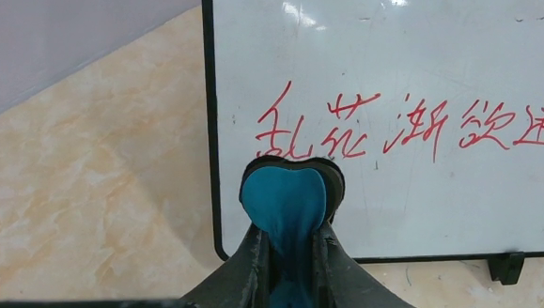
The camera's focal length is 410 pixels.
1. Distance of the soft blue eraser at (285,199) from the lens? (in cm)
approx. 12.7 centimetres
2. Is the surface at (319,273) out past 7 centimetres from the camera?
yes
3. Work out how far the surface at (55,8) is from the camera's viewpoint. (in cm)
approx. 34.8 centimetres
